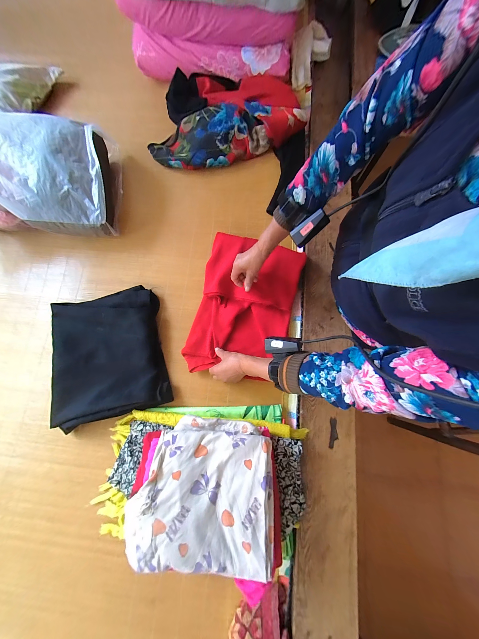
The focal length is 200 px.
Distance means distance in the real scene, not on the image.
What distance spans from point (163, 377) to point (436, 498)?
7.044 ft

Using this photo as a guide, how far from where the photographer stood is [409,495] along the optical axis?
145.9cm

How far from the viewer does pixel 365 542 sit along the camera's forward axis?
1231 millimetres

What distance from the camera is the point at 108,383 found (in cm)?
51.9

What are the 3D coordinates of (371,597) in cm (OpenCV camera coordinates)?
(66.9, 140.4, 102.2)

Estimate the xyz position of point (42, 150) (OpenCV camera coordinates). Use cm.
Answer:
(-50.3, -43.0, 51.6)

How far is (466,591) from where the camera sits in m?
1.066

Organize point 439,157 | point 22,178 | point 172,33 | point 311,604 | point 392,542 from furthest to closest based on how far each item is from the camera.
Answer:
point 392,542 → point 172,33 → point 22,178 → point 311,604 → point 439,157

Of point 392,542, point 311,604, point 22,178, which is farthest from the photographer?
point 392,542

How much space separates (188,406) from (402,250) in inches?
20.92

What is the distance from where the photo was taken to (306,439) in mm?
489

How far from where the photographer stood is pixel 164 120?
72.3 cm

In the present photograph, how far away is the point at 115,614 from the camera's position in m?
0.439

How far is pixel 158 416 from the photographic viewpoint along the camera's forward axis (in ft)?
1.650

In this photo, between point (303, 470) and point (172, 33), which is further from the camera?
point (172, 33)

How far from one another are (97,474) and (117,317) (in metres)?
0.399

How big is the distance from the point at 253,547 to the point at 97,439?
1.443ft

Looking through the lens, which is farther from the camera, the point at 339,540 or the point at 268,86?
the point at 268,86

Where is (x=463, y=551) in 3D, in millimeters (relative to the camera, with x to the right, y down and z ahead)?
(1329, 1379, 1199)

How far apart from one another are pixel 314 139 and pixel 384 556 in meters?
2.125

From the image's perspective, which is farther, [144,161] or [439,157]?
[144,161]

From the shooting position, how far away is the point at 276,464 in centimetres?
45.6

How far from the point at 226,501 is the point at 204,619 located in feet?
1.076
